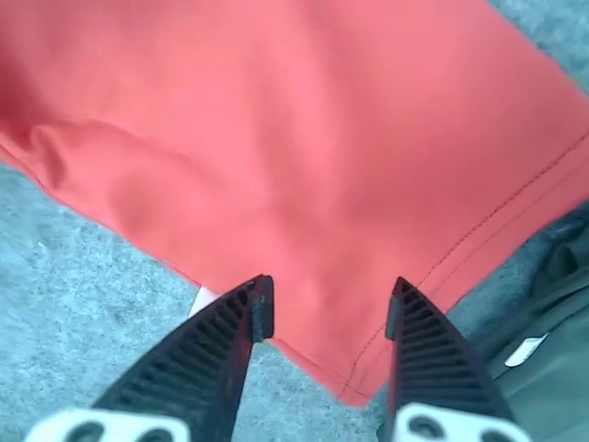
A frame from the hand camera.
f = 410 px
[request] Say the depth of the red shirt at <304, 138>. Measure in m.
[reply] 0.16 m.
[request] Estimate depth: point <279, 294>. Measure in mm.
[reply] 185 mm.
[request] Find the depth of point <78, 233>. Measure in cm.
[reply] 17 cm.
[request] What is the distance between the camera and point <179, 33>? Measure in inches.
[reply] 6 in.
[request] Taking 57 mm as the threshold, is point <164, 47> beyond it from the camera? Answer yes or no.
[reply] Yes.
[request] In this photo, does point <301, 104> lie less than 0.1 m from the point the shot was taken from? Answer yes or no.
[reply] No.
